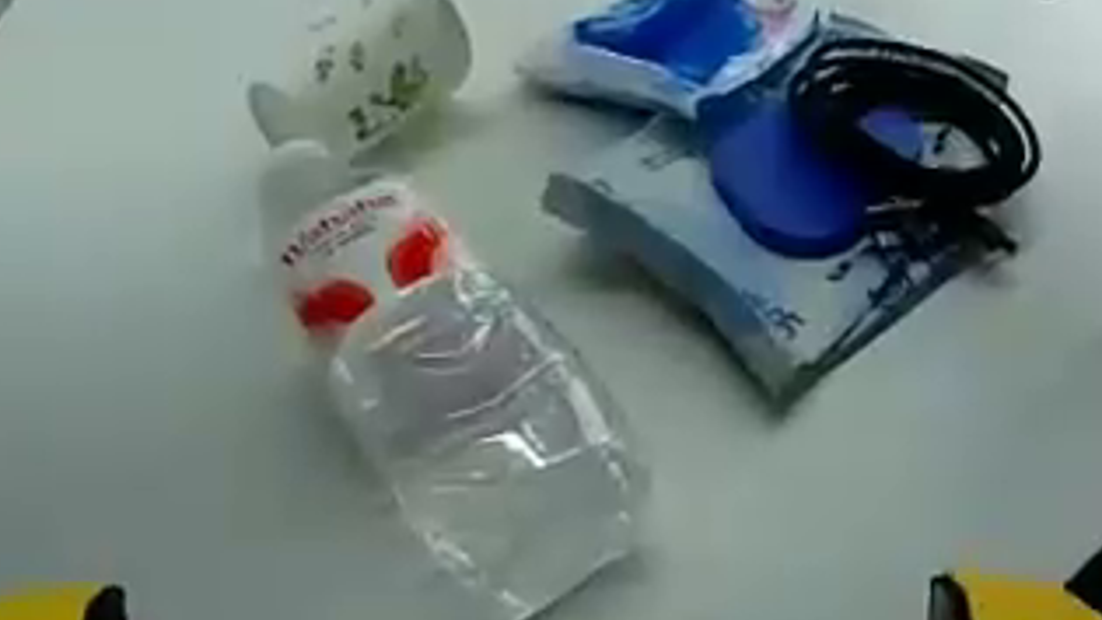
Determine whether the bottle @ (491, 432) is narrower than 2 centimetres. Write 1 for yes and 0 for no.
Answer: 0
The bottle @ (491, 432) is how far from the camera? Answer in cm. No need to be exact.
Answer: Close to 16 centimetres.
